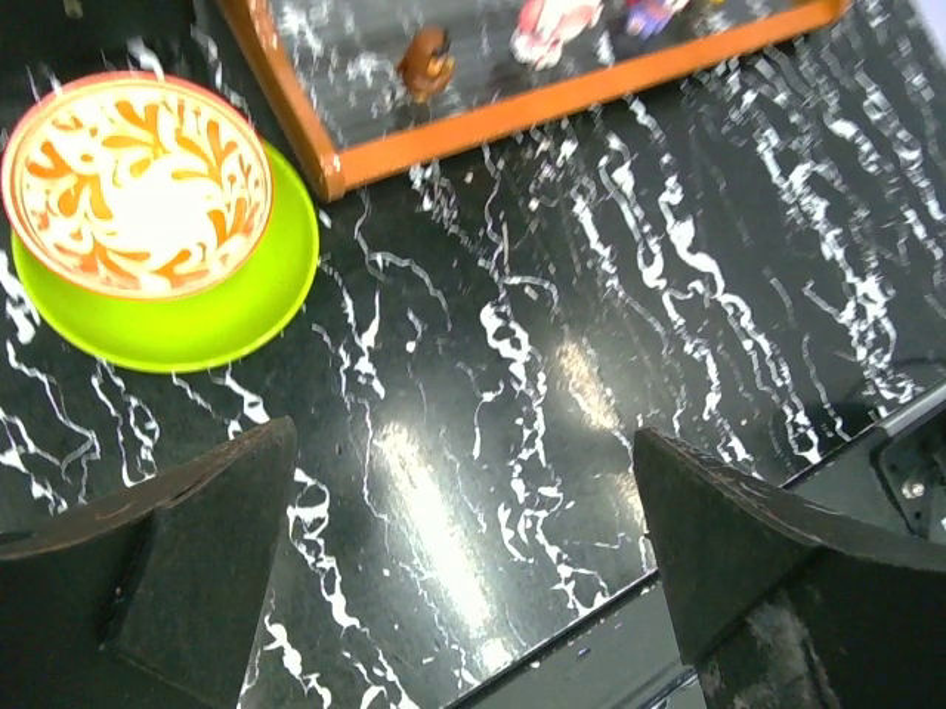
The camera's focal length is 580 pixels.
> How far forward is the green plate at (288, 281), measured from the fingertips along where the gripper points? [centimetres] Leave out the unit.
16.6
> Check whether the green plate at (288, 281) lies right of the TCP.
no
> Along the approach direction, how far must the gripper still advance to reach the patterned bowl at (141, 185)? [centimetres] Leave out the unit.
18.9
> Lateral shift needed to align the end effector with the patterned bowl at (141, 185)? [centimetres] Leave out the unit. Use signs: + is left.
18.0
